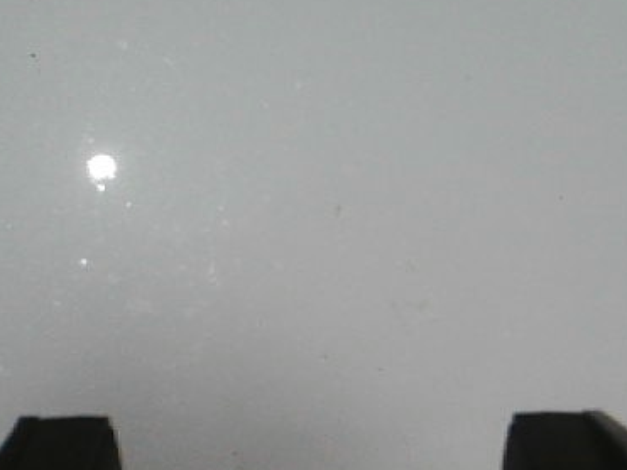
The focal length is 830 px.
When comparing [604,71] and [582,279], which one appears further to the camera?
[604,71]

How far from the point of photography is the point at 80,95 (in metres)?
0.430

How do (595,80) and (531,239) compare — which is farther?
(595,80)

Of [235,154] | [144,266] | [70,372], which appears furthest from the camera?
[235,154]

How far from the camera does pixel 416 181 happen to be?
1.356 ft

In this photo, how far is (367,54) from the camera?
447 mm

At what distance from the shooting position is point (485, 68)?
446 millimetres

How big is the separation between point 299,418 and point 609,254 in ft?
0.548

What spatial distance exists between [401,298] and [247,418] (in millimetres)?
90

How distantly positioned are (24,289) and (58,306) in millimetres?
18

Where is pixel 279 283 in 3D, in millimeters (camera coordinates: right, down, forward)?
(-16, 23, 387)

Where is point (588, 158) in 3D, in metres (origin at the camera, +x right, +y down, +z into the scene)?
(0.138, -0.038, 0.423)

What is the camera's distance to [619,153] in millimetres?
425

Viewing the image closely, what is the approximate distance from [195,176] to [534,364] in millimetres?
183

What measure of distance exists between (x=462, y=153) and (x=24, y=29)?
241mm

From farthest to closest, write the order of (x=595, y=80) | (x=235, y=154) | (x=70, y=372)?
(x=595, y=80) > (x=235, y=154) > (x=70, y=372)

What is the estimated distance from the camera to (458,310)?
38.5 cm

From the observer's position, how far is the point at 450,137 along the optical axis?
426 mm

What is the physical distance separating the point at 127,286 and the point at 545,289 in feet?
0.636

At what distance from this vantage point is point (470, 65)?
1.463 ft

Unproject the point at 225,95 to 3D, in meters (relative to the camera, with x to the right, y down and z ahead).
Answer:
(-0.046, -0.072, 0.432)

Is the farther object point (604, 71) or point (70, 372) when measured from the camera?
point (604, 71)

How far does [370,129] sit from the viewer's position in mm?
426
